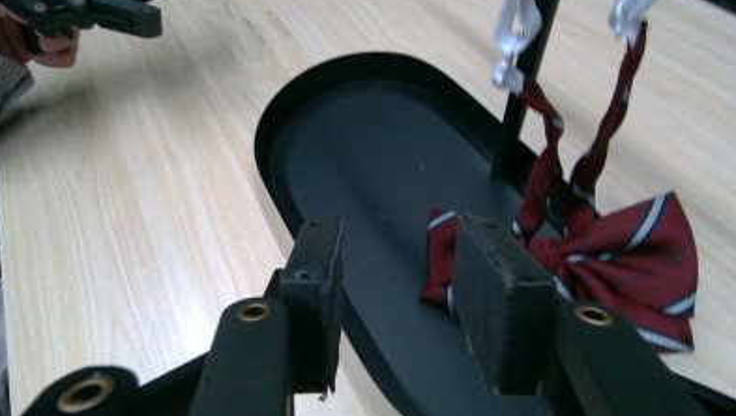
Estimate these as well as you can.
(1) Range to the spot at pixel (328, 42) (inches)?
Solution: Roughly 15.3 inches.
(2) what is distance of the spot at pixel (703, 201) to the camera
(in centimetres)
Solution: That's 26.1 centimetres.
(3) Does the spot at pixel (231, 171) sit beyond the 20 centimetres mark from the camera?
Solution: yes
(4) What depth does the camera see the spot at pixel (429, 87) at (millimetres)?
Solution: Roughly 323 millimetres from the viewpoint.
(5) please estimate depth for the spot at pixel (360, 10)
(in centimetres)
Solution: 41.0 centimetres.
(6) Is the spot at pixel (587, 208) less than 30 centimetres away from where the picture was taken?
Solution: yes
